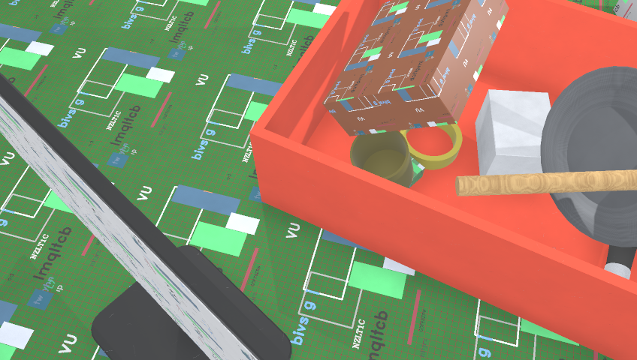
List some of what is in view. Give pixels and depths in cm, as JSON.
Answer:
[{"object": "mug", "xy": [384, 156], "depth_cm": 78.1}, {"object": "box", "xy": [415, 65], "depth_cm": 61.2}]

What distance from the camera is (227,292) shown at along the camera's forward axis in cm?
71.8

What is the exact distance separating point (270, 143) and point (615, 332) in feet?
1.491

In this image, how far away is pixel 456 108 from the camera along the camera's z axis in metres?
0.604

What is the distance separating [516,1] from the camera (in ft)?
2.612

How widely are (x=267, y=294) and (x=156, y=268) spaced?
1.486ft

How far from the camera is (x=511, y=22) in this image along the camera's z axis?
828mm

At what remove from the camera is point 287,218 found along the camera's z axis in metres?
0.785

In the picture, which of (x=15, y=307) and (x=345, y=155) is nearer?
(x=15, y=307)

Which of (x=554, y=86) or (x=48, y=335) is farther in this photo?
(x=554, y=86)

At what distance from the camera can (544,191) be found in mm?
663

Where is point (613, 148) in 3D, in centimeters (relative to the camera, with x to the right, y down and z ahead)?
(38.8, -4.2, 72.1)

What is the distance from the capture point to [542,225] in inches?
30.56

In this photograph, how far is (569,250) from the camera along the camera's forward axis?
29.79 inches

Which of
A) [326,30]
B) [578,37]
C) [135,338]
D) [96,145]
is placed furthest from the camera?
[96,145]

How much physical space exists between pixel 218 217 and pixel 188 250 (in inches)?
2.64

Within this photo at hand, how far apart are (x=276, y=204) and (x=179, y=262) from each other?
1.794 ft

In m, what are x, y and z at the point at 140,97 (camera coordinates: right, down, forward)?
(-0.292, -0.135, 0.899)
